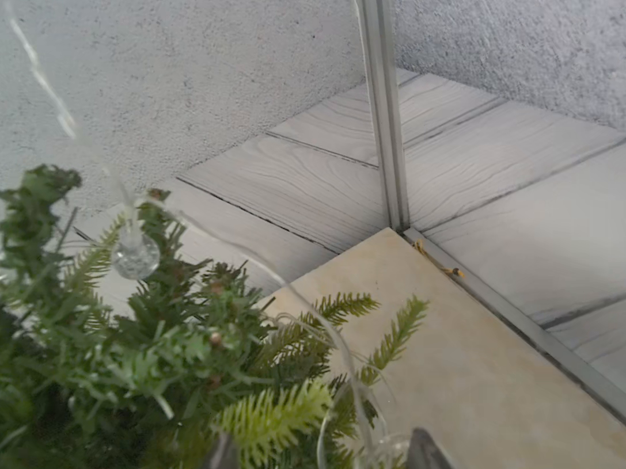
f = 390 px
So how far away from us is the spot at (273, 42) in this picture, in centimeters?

44.8 cm

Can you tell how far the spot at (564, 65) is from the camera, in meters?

0.340 m

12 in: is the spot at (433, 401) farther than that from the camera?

yep

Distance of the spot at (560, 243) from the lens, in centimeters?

41.4 cm

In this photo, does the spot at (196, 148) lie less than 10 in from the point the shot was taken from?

nope

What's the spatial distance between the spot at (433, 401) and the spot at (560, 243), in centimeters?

21.3 cm

